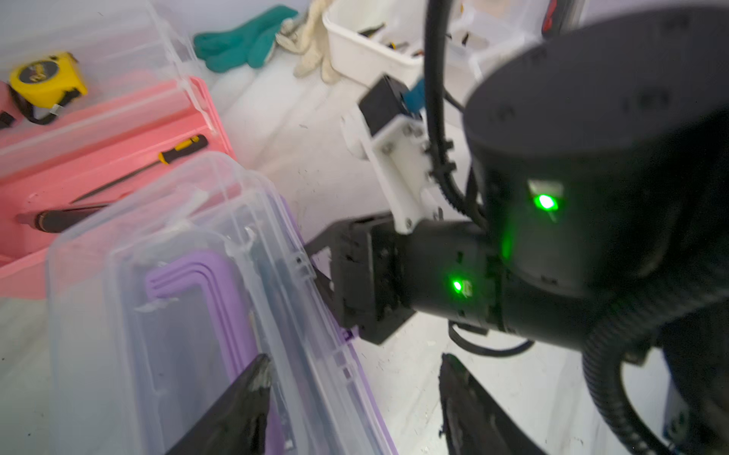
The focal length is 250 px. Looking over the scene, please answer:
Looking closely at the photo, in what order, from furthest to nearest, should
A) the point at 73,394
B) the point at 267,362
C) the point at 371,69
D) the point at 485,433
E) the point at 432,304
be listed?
1. the point at 371,69
2. the point at 73,394
3. the point at 432,304
4. the point at 267,362
5. the point at 485,433

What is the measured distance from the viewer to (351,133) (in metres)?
0.177

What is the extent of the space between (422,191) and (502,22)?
0.255m

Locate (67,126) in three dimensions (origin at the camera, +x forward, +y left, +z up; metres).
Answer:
(0.270, 0.311, 0.098)

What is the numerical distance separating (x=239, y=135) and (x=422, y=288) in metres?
0.351

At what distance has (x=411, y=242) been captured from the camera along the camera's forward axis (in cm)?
14.9

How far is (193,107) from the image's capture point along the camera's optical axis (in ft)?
1.029

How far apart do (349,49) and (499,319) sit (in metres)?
0.390

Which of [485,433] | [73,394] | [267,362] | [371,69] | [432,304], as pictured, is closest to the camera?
[485,433]

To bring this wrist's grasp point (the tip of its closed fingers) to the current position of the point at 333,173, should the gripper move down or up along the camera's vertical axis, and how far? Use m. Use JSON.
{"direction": "up", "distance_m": 0.116}

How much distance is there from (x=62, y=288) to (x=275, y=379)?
0.954ft

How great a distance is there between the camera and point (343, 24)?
1.322ft

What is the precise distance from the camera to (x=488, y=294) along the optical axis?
0.413 feet

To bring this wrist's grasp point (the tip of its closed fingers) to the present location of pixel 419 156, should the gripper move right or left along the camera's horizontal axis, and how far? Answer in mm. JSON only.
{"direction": "right", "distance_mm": 37}

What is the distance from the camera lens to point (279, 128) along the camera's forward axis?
0.382m

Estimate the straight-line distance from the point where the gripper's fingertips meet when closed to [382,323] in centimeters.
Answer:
5.1

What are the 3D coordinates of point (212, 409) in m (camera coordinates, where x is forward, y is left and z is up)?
(0.068, 0.039, -0.046)

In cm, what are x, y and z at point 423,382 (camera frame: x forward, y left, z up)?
(26.3, -6.5, -15.2)

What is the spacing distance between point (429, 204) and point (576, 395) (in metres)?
0.270

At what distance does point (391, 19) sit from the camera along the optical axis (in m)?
0.486

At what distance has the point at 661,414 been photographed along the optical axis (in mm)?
258

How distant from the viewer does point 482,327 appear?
0.474 feet

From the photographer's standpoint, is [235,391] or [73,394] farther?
[73,394]

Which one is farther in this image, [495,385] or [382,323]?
[495,385]

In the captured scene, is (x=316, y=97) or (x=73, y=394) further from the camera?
(x=316, y=97)

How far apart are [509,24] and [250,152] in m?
0.354

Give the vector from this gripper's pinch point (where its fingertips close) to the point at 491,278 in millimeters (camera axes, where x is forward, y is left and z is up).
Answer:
(29, -64, 26)
